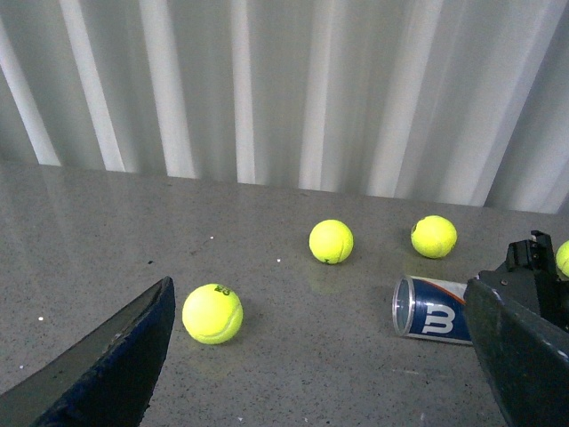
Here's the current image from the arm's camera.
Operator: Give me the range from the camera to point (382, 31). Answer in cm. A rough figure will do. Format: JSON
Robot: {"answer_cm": 59}
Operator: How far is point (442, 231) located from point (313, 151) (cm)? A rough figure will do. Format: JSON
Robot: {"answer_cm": 29}
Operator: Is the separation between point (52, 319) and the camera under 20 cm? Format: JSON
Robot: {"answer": false}
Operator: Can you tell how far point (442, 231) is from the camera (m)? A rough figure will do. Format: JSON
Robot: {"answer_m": 0.54}
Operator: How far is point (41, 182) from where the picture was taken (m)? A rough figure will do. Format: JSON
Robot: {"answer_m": 0.71}
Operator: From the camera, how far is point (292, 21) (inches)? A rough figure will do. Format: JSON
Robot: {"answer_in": 23}
